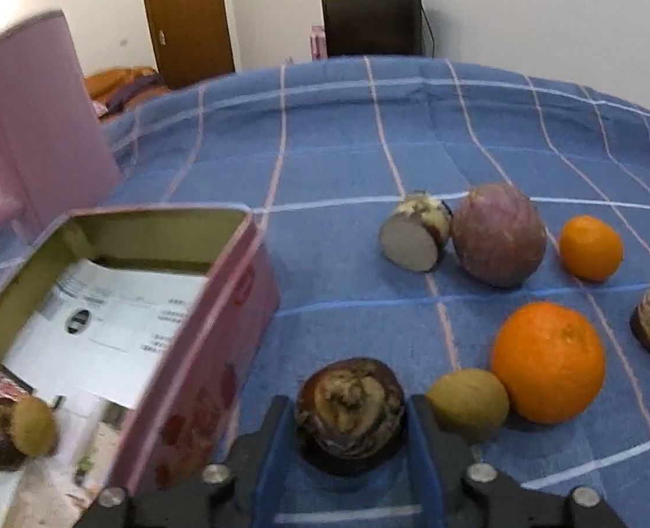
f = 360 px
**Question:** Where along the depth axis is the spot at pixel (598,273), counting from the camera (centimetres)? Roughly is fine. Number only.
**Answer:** 15

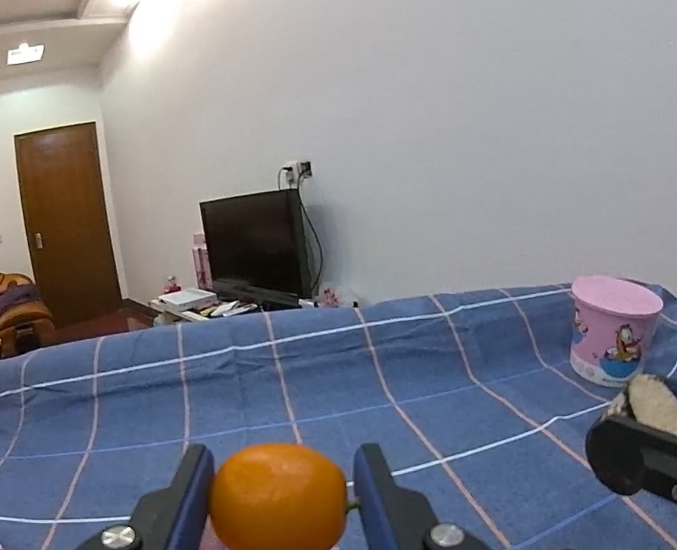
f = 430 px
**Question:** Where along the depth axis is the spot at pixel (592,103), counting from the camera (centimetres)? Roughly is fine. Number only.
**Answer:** 88

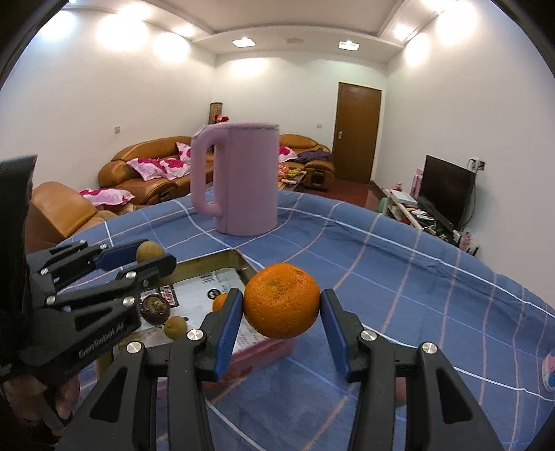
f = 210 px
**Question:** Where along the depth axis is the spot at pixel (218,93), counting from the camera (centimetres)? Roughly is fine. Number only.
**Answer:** 367

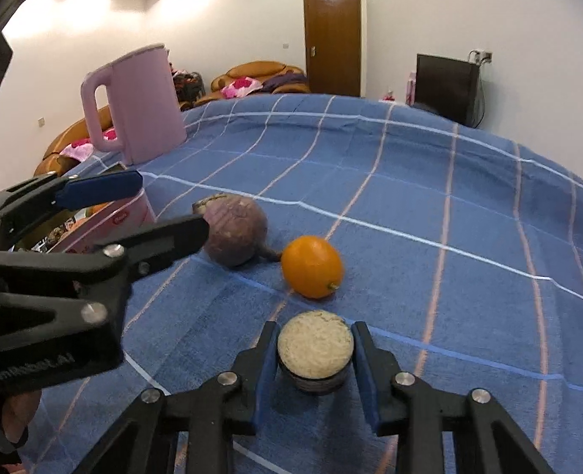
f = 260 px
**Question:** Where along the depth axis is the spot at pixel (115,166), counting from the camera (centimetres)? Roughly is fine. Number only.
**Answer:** 29

